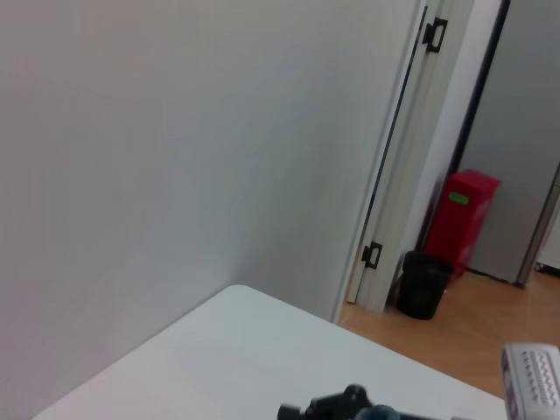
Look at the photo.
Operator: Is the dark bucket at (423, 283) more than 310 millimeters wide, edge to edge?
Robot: Nope.
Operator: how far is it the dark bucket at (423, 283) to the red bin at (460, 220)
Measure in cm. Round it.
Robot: Roughly 50 centimeters.
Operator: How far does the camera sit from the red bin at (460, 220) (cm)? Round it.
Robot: Roughly 267 centimeters.
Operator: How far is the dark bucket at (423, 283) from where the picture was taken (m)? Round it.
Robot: Roughly 2.35 meters.
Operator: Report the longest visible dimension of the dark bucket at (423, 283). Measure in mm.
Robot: Roughly 293 millimeters.
